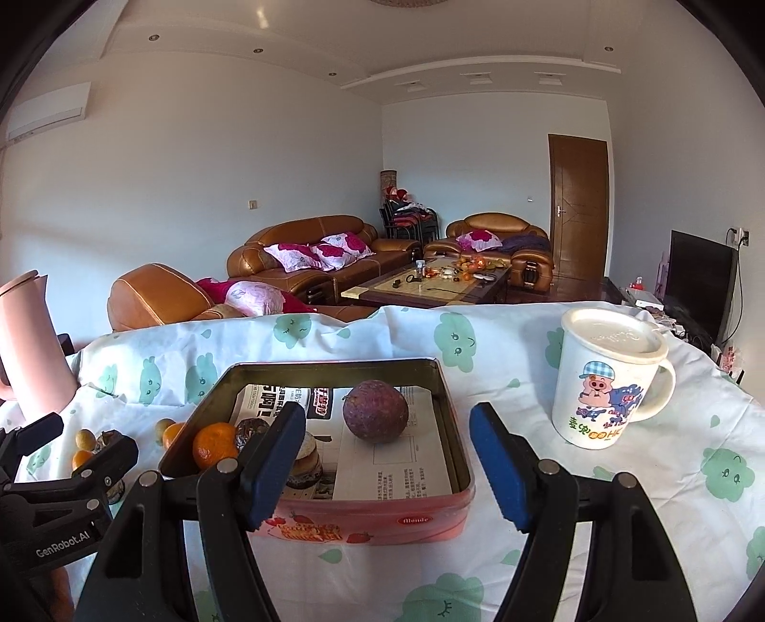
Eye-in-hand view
After a 180-degree roll of the camera about its lens axis, is the purple passion fruit seen at [376, 407] pictured to the left or right of the white lidded cartoon mug?
a) right
b) left
Answer:
a
Is the white lidded cartoon mug the wrong answer to 'which is more to the left in this image, the white lidded cartoon mug or the purple passion fruit seen at [376, 407]?'
a) no
b) yes
Answer:
b
